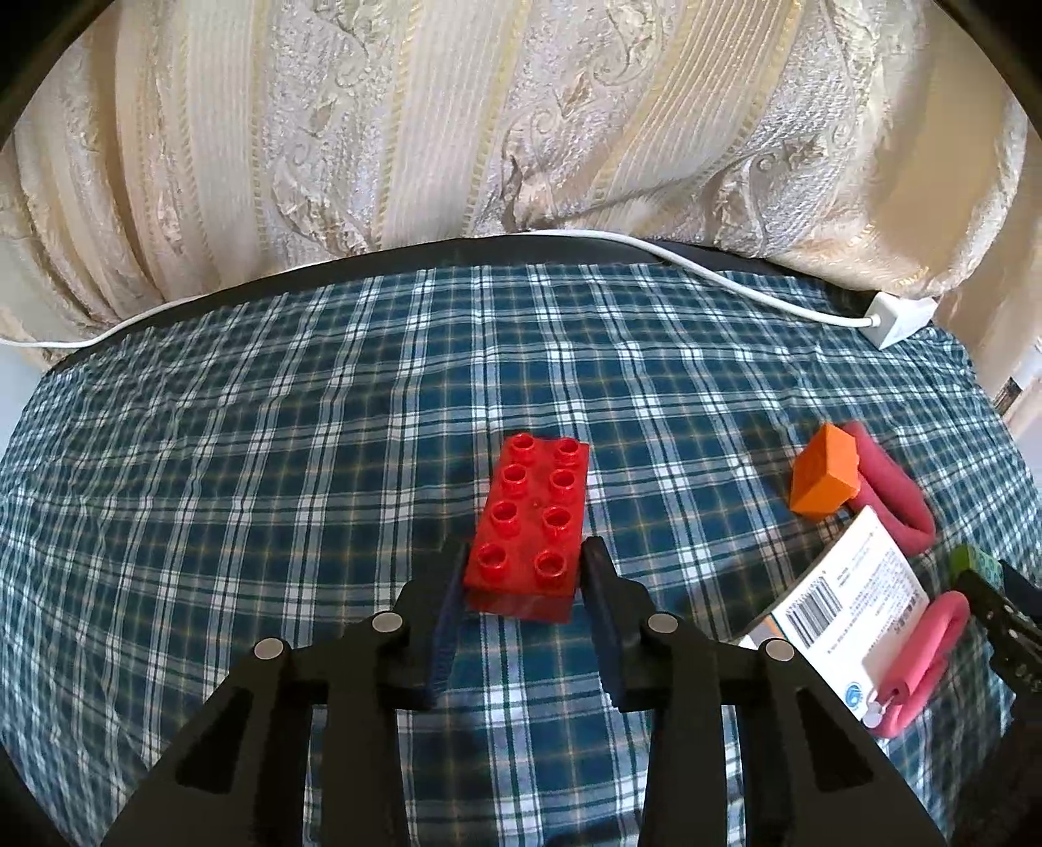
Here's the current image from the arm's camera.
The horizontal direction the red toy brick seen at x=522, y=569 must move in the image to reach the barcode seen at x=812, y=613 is right.
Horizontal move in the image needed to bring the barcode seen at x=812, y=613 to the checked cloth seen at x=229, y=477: left.
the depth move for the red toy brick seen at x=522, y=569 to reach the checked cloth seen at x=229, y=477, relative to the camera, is farther
